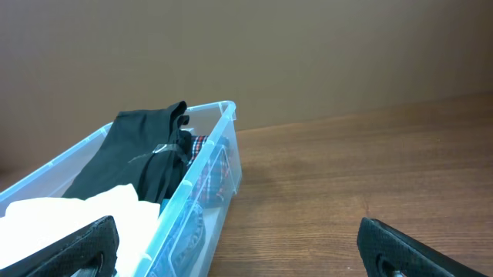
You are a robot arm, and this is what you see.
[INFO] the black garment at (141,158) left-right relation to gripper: Left
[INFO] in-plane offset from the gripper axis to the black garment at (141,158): Left 135 millimetres; down 87 millimetres
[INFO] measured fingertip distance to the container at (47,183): 392 millimetres
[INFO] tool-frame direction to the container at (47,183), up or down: Down
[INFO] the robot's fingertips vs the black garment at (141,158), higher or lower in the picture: Lower
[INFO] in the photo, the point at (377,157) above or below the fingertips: Above
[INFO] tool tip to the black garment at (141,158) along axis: 210 millimetres
